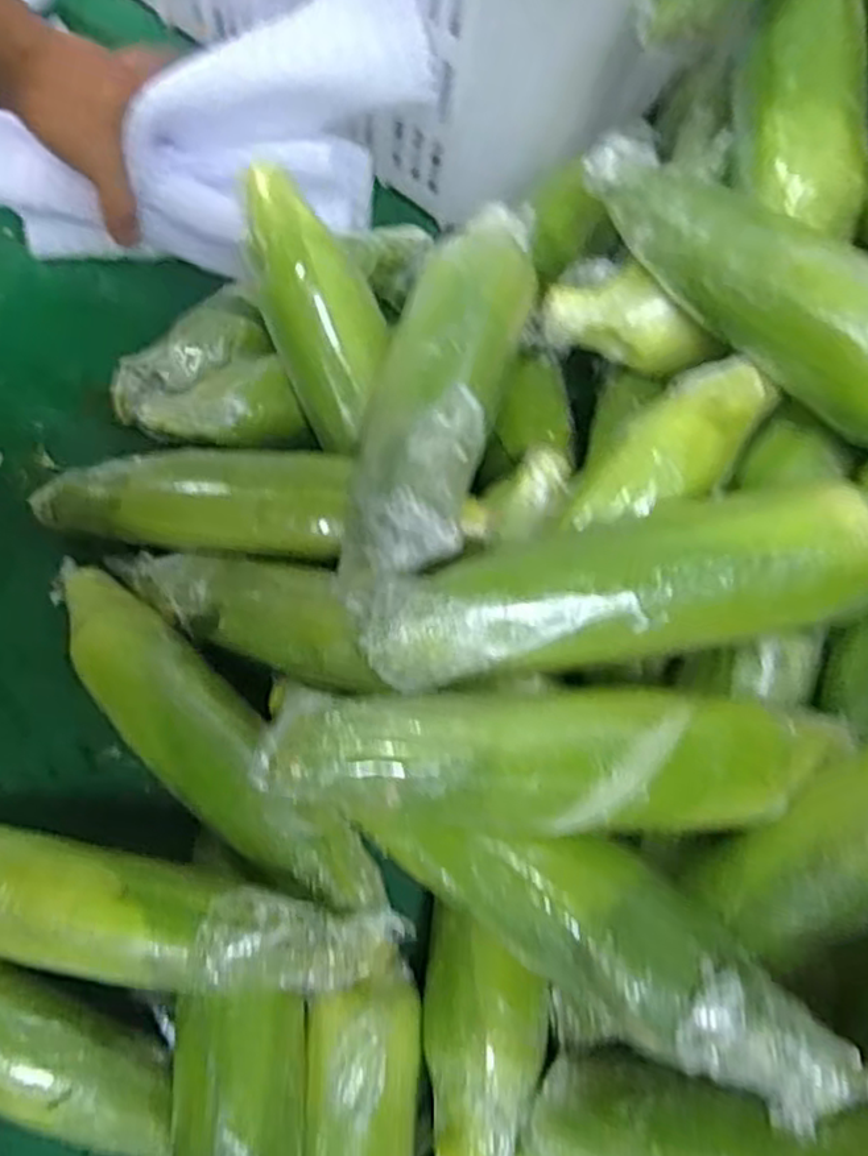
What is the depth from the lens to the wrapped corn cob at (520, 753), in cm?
33.4
